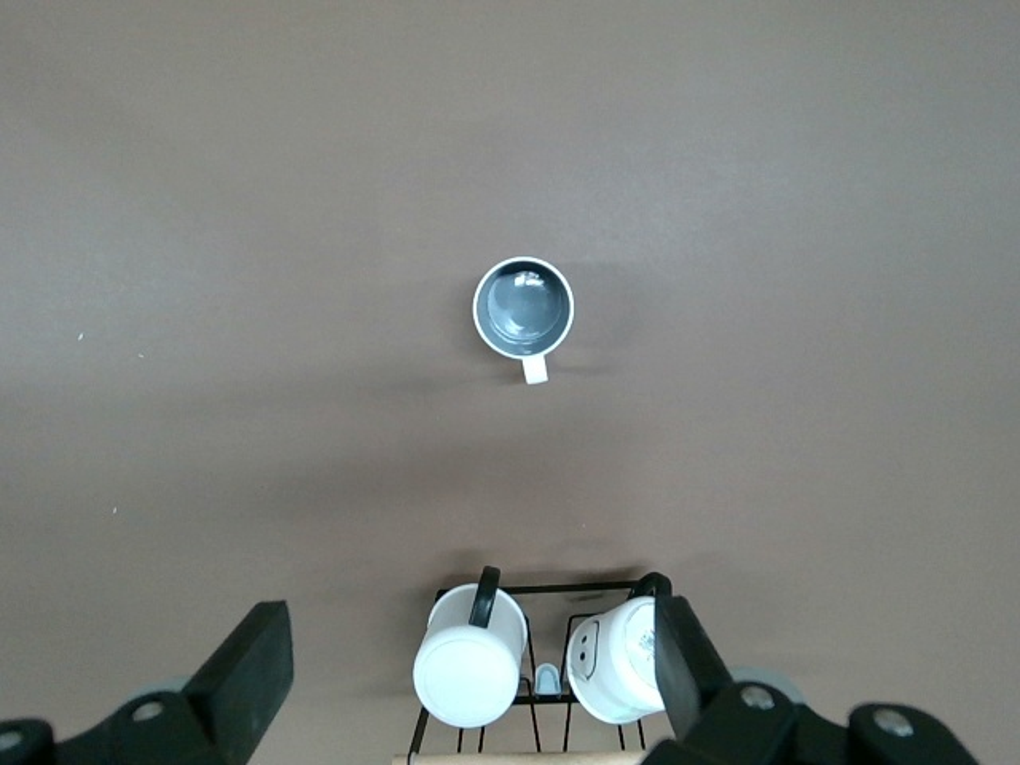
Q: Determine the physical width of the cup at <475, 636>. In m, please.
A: 0.083
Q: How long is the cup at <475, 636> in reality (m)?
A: 0.127
